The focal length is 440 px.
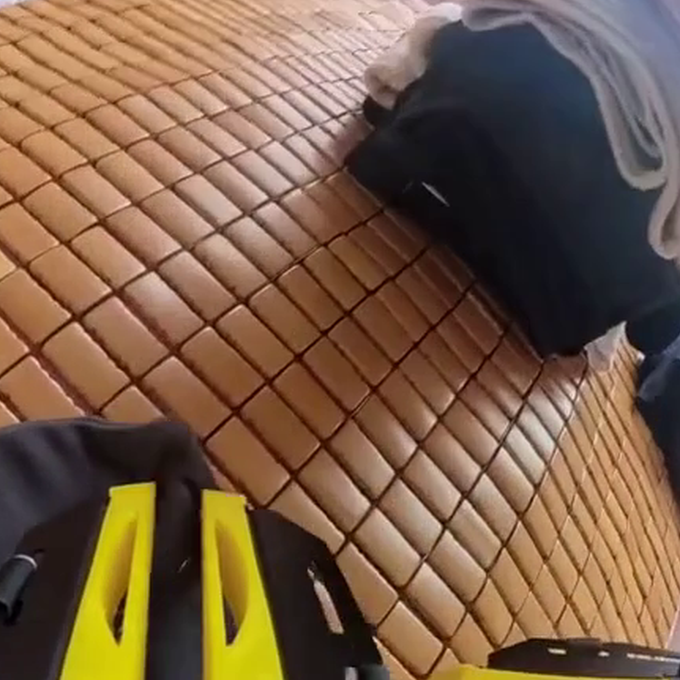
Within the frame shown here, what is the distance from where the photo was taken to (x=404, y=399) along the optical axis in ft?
0.86

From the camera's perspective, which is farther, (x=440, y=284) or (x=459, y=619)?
(x=440, y=284)

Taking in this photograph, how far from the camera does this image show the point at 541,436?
0.32m

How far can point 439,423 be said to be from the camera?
271mm

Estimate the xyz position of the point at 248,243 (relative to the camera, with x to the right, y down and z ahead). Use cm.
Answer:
(-4.9, -5.6, 25.7)

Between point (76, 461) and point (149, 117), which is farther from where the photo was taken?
point (149, 117)

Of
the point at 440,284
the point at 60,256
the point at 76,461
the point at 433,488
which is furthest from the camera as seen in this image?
the point at 440,284

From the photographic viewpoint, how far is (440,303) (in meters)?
0.32

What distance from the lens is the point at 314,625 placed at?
0.07 m

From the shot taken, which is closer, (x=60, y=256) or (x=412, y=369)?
(x=60, y=256)

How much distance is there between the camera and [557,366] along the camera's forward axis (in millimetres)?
371

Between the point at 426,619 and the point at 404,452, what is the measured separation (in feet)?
0.30

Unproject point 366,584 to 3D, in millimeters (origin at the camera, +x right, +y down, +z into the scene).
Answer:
(19, 117, 200)

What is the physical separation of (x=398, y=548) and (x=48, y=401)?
7.41 inches

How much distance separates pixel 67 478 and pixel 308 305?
0.16m

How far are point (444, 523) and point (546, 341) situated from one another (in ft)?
0.61

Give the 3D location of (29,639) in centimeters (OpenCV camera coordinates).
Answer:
(-5.1, 4.9, 4.9)

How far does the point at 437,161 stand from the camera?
30.1 centimetres

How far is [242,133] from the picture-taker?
0.996 feet

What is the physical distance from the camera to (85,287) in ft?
0.64

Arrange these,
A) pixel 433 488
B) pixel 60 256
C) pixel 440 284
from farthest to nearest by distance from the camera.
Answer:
pixel 440 284
pixel 433 488
pixel 60 256

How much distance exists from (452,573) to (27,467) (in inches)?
8.88

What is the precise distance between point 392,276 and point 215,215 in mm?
119
